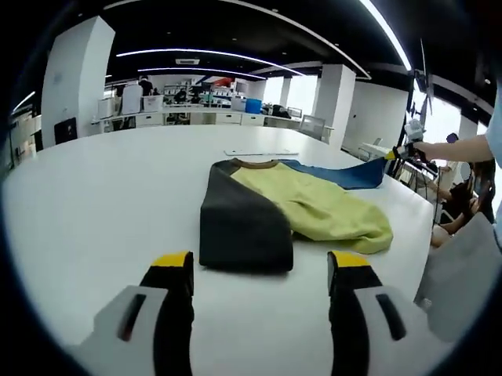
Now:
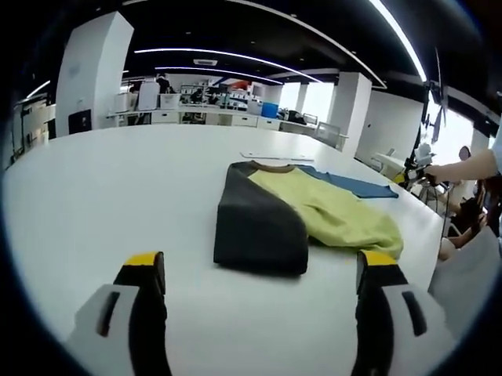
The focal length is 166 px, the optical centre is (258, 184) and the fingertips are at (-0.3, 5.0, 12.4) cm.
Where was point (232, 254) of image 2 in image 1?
[218, 256]
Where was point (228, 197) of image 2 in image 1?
[211, 198]
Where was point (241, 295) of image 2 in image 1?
[230, 296]
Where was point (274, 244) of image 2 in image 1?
[258, 243]
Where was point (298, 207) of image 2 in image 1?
[281, 203]
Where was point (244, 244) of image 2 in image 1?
[228, 245]
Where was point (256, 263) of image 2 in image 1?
[241, 263]
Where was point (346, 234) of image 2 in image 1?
[332, 228]
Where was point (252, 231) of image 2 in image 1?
[235, 231]
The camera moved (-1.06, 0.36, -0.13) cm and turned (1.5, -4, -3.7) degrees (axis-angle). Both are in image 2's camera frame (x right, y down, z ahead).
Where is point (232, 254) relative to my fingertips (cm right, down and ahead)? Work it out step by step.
Match in image 1: (218, 256)
Lens distortion: small
Corrected for the turn = (218, 256) rotated by (-1.5, 4, 3.7) degrees = (225, 258)
Parallax in x = 225 − 232 = -7 px, too small to triangulate
Depth by eye ≈ 17.3 cm
Right of the camera ≈ -2.9 cm
Down from the camera ≈ 7.9 cm
From the fingertips = (right, down, depth) − fingertips = (-2.9, 7.9, 17.3) − (-0.3, 5.0, 12.4) = (-2.6, 2.9, 4.9) cm
Is that point where the fingertips would close? no
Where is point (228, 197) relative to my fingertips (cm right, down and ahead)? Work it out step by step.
Match in image 1: (211, 198)
Lens distortion: small
Corrected for the turn = (211, 198) rotated by (-1.5, 4, 3.7) degrees = (222, 199)
Parallax in x = 222 − 228 = -6 px, too small to triangulate
Depth by eye ≈ 25.6 cm
Right of the camera = (x − centre x) × depth / focal length = (228 − 258) × 25.6 / 166 = -4.6 cm
Down from the camera = (y − centre y) × depth / focal length = (197 − 184) × 25.6 / 166 = 2.0 cm
From the fingertips = (right, down, depth) − fingertips = (-4.6, 2.0, 25.6) − (-0.3, 5.0, 12.4) = (-4.3, -3.0, 13.2) cm
Is that point where the fingertips would close? no
